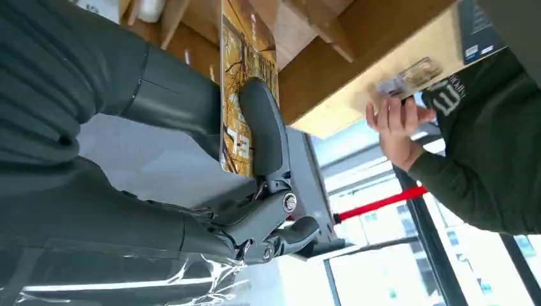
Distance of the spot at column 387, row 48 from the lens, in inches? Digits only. 8.2
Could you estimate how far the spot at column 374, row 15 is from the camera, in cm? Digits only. 22.3
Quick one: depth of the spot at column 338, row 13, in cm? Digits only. 25.1
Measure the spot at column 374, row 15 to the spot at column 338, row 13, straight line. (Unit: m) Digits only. 0.040
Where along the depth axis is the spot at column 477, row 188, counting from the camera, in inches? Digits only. 26.3
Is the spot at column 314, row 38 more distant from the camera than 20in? no
